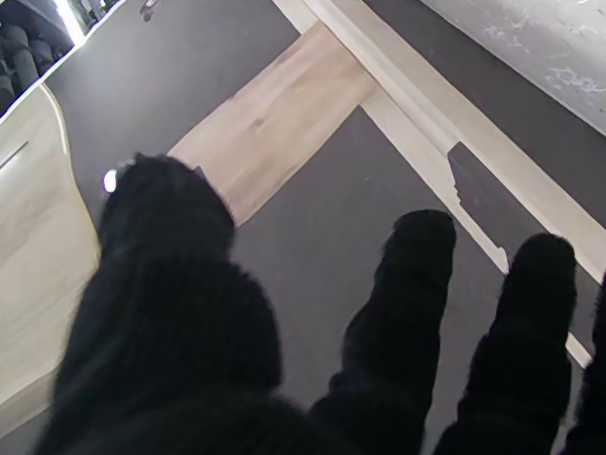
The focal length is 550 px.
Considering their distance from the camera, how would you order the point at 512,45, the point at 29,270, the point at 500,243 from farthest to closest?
the point at 29,270 → the point at 500,243 → the point at 512,45

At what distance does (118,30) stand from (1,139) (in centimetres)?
26.4

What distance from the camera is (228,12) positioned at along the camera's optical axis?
91.1cm

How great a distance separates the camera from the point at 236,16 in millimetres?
897

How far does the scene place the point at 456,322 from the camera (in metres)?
0.52

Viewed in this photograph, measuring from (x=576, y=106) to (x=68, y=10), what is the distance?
288.5cm

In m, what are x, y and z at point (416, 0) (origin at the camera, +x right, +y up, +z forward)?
(0.119, 0.238, 0.554)

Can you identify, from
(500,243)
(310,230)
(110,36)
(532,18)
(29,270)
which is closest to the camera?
(532,18)

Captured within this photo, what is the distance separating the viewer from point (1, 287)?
860 mm

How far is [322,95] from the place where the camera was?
2.394ft

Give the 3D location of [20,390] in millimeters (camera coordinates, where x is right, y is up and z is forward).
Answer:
(-323, -191, 748)

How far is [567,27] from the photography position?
1.021ft

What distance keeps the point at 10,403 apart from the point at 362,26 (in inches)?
23.82

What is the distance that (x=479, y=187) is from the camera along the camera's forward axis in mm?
534

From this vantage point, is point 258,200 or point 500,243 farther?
point 258,200

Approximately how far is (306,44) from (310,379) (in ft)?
1.52

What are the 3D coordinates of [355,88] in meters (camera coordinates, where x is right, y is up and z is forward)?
(0.069, 0.179, 0.702)

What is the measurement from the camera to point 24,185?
0.94 meters

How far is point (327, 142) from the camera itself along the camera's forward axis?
69.2 centimetres

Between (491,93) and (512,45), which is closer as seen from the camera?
(512,45)

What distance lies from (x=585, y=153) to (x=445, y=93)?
17.1cm

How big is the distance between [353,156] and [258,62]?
0.848ft
